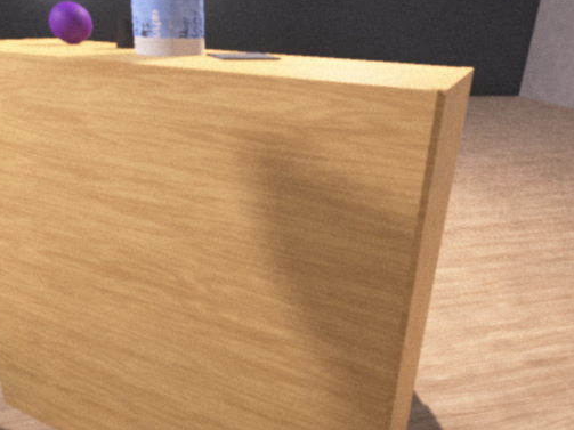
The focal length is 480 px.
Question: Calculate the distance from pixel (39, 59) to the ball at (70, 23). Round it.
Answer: 5 inches or so.

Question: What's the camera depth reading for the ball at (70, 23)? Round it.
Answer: About 20 inches from the camera.

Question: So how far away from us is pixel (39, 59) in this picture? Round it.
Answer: 16 inches or so.

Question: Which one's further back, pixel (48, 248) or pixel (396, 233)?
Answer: pixel (48, 248)

